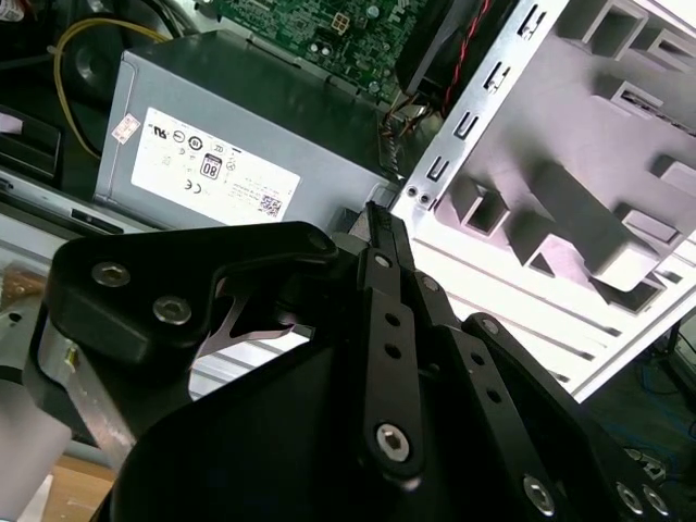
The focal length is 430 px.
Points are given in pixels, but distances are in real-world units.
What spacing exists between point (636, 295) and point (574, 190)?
14.8cm

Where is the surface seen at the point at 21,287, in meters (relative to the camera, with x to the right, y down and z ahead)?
(-0.343, 0.031, 0.448)

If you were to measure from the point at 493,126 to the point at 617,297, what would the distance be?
202mm

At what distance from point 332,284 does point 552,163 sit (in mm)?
313

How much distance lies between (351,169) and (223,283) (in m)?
0.131

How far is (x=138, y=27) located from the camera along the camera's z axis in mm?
292

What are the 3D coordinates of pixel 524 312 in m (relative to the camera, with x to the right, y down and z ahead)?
(0.187, 0.057, 0.450)

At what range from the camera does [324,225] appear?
226mm

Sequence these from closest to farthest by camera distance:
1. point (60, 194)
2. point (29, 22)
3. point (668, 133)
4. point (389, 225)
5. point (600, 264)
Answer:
point (389, 225), point (60, 194), point (600, 264), point (29, 22), point (668, 133)

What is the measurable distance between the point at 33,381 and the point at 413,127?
0.822 feet

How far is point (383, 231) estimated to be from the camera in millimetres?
147

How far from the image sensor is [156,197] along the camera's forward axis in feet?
0.728

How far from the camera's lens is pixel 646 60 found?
0.310 metres

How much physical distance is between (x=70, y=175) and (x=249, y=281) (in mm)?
198

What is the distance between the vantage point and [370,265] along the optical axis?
0.115 meters

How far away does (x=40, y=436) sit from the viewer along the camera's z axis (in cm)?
38.9

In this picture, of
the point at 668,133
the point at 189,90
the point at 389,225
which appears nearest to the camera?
the point at 389,225

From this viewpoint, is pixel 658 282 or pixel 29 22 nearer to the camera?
pixel 29 22

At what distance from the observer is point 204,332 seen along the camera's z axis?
0.075 m

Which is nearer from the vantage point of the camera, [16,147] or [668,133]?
[16,147]

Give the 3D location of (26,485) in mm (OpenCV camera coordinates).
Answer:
(-289, 205, 385)

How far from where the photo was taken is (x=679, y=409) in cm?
171.7

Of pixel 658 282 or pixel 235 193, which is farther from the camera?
pixel 658 282
